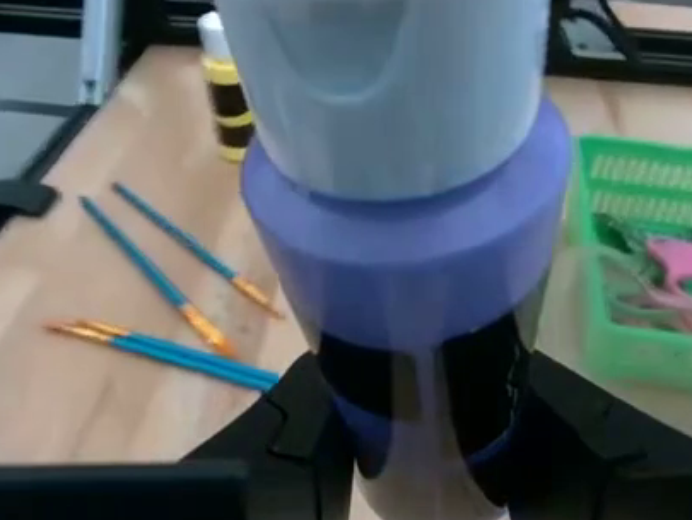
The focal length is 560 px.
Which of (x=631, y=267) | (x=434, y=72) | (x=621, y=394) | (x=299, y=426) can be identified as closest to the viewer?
(x=434, y=72)

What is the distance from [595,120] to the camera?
1.480 ft

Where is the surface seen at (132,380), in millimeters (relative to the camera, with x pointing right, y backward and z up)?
(-108, -284, -61)

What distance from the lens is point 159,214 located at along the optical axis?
369 mm

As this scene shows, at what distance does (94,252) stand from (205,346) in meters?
0.106

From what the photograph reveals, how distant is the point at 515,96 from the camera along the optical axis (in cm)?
4.8

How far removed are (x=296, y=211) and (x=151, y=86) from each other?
477 mm

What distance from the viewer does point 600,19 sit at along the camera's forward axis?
1.584ft

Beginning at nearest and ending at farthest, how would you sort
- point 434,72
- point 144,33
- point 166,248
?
point 434,72, point 166,248, point 144,33

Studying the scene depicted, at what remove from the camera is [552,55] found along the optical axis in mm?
491

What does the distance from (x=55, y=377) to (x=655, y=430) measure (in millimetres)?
290

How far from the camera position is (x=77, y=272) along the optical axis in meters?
0.333

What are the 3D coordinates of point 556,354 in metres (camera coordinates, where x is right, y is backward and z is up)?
(0.113, -0.295, -0.051)

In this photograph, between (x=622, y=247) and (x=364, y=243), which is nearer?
(x=364, y=243)

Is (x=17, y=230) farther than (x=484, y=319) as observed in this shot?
Yes

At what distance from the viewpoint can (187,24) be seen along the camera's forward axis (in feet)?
1.729

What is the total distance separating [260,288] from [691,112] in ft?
1.299

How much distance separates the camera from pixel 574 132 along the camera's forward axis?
438mm

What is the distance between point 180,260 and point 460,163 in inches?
12.29

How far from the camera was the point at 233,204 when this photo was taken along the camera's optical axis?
377 mm

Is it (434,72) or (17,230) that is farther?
(17,230)

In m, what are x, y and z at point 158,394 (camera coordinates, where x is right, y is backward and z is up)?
(-0.093, -0.278, -0.067)

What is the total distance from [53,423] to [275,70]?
27.5 cm
